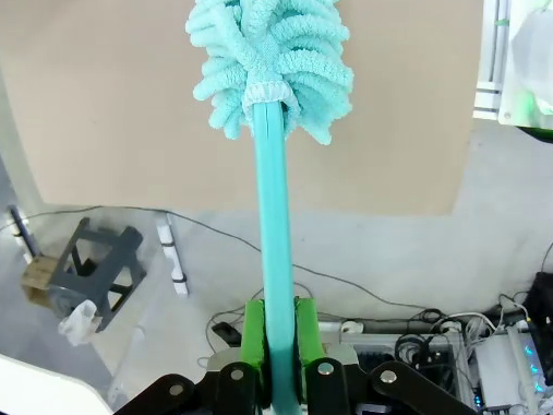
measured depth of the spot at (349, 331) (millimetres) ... 1804
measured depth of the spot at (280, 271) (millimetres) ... 124
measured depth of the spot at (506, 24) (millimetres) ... 450
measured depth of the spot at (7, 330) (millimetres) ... 2574
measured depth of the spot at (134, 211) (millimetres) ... 1681
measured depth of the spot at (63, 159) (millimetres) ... 501
